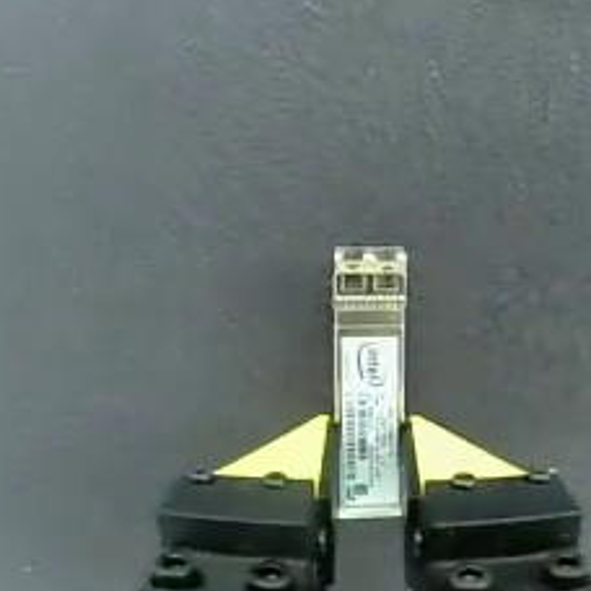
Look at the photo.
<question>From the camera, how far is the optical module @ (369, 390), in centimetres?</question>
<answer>Roughly 10.9 cm from the viewpoint.</answer>
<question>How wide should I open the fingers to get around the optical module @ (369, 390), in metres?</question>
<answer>About 0.014 m across.</answer>
